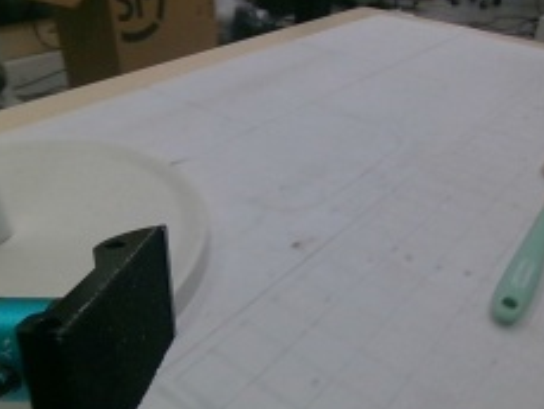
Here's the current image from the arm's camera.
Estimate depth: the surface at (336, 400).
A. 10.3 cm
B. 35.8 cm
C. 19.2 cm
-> C
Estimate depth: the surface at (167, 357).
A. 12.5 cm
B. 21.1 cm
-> B
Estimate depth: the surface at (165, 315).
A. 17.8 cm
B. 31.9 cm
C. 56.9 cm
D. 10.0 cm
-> D
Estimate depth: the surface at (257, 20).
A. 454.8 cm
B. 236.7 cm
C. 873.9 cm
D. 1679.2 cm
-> B
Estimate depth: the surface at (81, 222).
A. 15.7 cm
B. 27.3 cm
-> B
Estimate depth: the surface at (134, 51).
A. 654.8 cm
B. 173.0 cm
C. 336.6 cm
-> B
